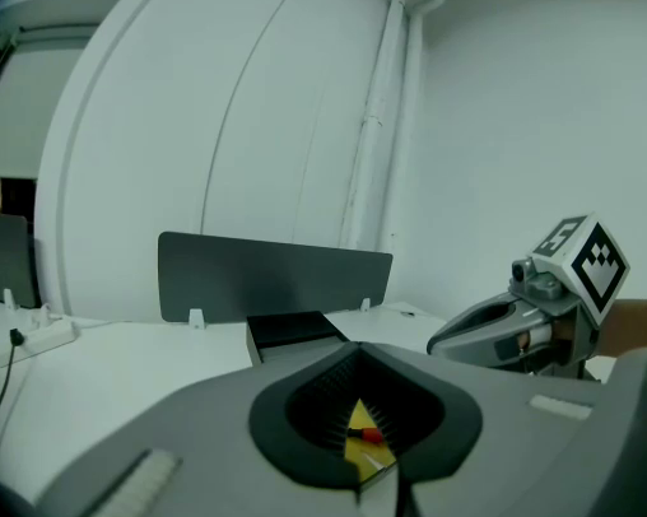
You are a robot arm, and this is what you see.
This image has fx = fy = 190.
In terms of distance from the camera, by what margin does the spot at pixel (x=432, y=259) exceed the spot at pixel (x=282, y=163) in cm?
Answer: Roughly 26.9cm farther from the camera.
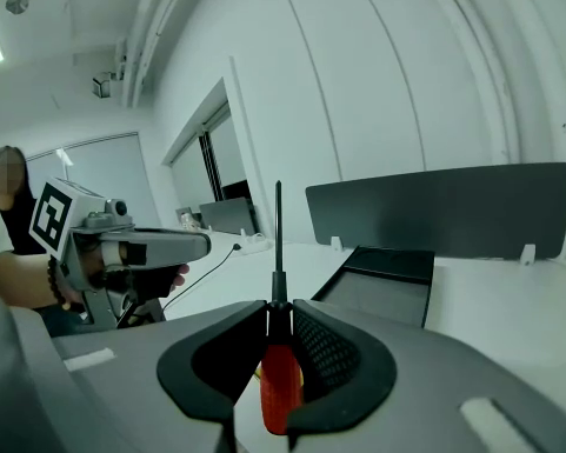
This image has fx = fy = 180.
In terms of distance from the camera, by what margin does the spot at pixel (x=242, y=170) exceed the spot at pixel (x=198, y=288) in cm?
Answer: Roughly 72.9cm farther from the camera.
